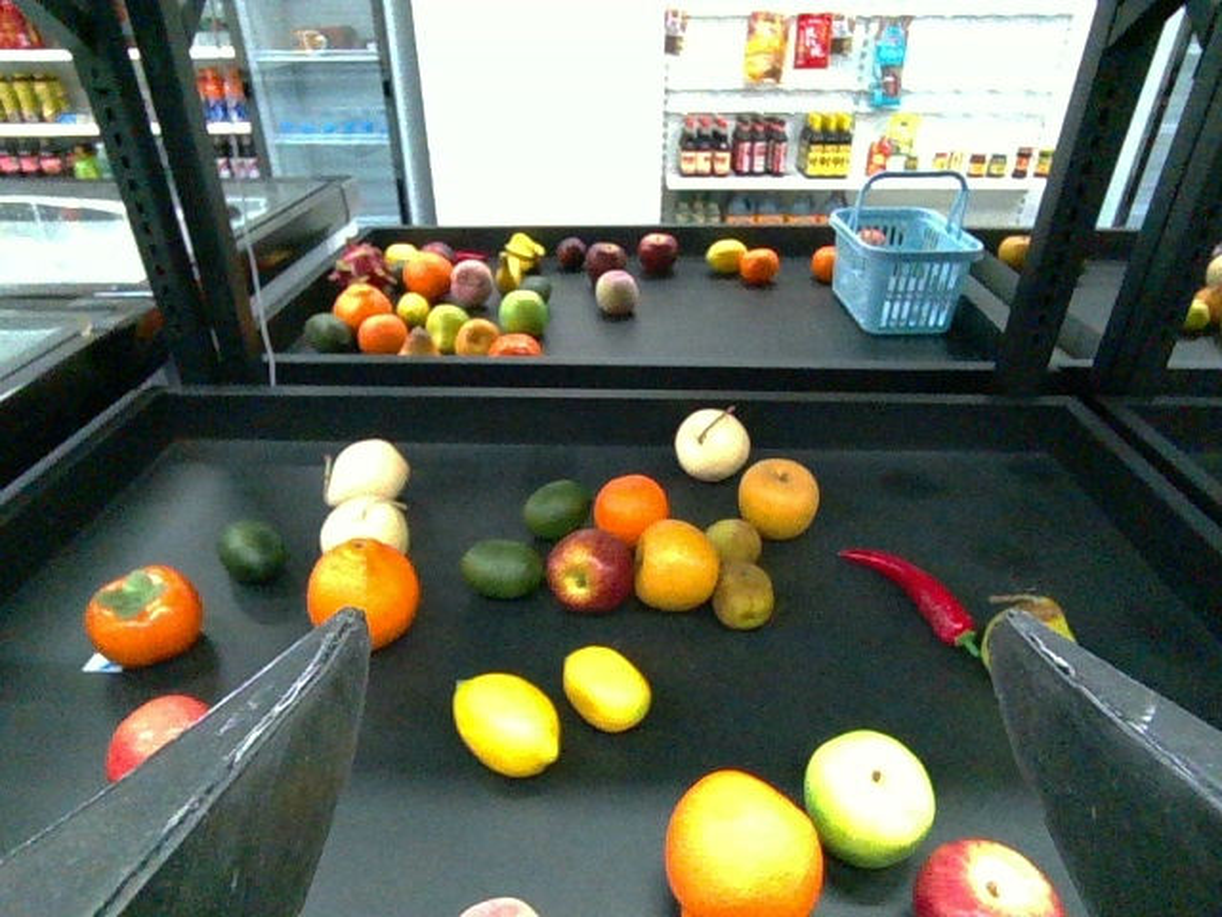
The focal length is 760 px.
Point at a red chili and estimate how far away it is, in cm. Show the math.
Pixel: (951, 621)
Edge pixels: (868, 550), (974, 638)
Apparent size = sqrt((974 - 868)^2 + (638 - 550)^2) = 138 px
Real size ≈ 13.2 cm
Depth = focal length * real size / apparent size = 760 * 13.2 / 138 = 72.7 cm
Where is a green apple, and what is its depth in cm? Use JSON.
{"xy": [871, 807], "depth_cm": 48.4}
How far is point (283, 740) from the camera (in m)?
0.08
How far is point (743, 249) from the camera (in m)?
1.53
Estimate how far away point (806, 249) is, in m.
1.65
